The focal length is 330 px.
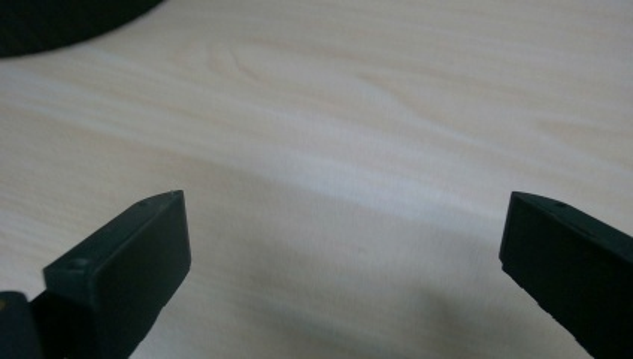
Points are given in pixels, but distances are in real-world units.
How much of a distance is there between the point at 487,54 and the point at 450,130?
0.059 m

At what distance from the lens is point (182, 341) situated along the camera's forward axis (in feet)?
0.350

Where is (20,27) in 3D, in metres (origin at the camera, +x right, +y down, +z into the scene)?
(-0.145, -0.074, 0.158)

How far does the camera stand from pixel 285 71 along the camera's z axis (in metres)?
0.166

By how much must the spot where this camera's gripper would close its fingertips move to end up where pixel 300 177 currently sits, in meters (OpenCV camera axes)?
(-0.015, -0.007, 0.024)

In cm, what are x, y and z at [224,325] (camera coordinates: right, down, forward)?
(-3.1, 4.9, 10.9)

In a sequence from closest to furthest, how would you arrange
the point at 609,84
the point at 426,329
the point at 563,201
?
the point at 426,329 → the point at 563,201 → the point at 609,84

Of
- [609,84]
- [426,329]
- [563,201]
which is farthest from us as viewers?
[609,84]

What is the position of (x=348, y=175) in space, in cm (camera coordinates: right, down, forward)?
(1.4, -0.1, 13.7)

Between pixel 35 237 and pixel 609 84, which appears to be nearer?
pixel 35 237

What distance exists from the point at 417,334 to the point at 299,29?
0.161 m

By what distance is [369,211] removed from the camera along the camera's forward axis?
0.424 ft

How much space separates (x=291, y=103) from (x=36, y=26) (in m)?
0.133

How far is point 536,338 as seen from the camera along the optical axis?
10.8cm

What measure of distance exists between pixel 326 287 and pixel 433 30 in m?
0.153

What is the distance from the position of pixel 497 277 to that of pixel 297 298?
0.073 meters

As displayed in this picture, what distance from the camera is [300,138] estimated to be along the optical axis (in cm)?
14.6

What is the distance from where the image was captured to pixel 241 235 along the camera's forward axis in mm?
124

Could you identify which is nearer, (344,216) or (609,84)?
(344,216)

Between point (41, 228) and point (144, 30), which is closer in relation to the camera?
point (41, 228)

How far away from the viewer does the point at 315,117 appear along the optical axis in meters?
0.152

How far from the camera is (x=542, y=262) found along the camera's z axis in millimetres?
76

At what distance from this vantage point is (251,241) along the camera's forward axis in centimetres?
12.3

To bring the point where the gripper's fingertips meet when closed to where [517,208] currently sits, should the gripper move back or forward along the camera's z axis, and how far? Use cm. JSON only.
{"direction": "back", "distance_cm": 3.0}

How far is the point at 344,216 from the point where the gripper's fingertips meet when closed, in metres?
0.018

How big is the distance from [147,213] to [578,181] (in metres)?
0.162

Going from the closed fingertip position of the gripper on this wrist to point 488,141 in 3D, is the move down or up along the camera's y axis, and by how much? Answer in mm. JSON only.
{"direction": "up", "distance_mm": 24}
